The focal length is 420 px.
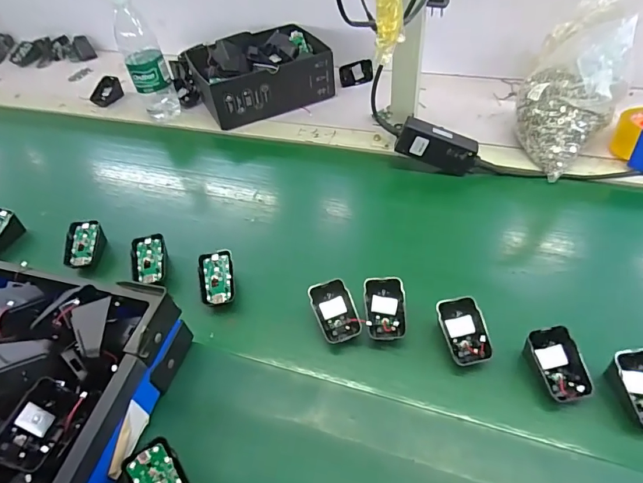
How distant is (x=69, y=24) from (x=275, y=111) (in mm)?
859

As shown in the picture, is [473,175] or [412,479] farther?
[473,175]

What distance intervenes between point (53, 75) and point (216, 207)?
76.7 cm

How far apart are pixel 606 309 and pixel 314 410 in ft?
1.420

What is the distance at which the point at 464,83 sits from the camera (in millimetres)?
841

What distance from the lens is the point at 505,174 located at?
0.650m

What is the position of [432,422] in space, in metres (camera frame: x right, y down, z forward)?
(0.107, 0.174, 0.406)

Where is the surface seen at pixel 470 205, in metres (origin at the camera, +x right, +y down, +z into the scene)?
(0.236, -0.058, 0.671)

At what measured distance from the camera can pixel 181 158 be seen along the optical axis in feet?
3.159

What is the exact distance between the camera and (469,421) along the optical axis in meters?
0.409

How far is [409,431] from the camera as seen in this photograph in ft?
1.320

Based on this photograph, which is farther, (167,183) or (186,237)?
(167,183)

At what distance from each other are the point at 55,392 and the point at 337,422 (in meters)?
0.262

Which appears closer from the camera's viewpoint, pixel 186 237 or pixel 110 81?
pixel 186 237

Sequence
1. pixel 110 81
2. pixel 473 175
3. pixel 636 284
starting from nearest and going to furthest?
pixel 636 284, pixel 473 175, pixel 110 81

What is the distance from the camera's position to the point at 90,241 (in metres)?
0.594

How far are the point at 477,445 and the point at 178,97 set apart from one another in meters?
0.806

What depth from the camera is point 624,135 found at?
2.062ft

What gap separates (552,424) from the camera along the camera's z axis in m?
0.411

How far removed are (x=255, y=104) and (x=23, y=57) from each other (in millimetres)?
798

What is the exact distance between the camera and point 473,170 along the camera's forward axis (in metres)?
0.644

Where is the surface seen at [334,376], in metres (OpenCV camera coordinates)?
(0.014, 0.147, 0.460)

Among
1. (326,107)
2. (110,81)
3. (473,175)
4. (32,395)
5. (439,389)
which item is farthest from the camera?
(110,81)
